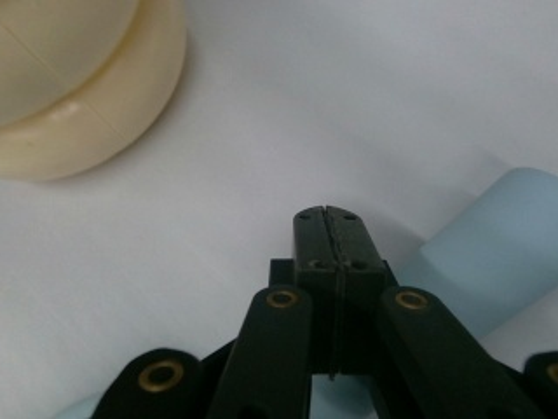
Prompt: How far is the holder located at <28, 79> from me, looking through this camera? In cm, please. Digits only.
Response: 9.6

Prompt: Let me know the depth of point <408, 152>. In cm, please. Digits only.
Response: 12.8

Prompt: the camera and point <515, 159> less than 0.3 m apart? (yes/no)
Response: Yes

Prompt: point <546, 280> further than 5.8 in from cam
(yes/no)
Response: No

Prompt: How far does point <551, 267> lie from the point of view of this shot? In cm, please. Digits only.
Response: 10.1

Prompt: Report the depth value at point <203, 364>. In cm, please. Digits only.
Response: 6.1

